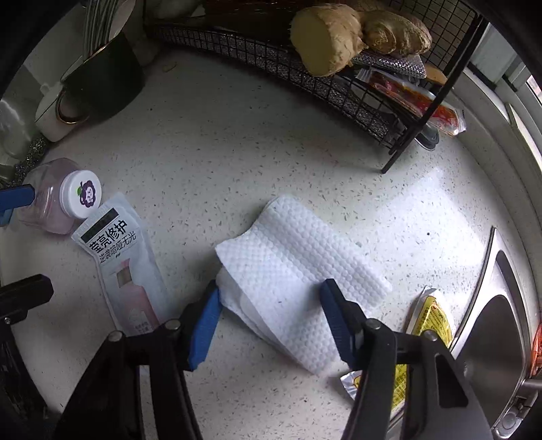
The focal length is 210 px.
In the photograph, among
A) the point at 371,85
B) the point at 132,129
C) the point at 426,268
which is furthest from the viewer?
the point at 132,129

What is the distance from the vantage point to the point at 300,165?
14.2 centimetres

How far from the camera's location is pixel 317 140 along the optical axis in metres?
0.147

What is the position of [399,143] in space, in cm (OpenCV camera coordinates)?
(8.4, -5.7, 11.0)

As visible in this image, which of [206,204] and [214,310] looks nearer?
[214,310]

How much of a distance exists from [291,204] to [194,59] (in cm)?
23.4

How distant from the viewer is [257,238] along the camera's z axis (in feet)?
0.400

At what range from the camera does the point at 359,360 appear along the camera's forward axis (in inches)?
2.41

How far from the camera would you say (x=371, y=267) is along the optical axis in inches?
4.51

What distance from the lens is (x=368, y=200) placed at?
0.136 m

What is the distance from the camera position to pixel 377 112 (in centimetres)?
11.4

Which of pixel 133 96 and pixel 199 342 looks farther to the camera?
pixel 133 96

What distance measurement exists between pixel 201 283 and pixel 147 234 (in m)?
0.055

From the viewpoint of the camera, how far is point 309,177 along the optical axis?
0.458 ft

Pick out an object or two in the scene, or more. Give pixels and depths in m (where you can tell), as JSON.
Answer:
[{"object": "red packet", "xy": [417, 98], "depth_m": 0.093}, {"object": "steel sink", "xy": [498, 332]}, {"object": "folded white paper towel", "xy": [295, 281], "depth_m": 0.113}, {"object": "yellow wrapper", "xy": [430, 322], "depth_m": 0.105}]

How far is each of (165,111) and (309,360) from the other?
237 mm

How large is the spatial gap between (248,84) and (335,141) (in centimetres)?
10.3

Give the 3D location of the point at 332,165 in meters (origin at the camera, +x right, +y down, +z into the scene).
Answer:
(0.044, -0.048, 0.142)
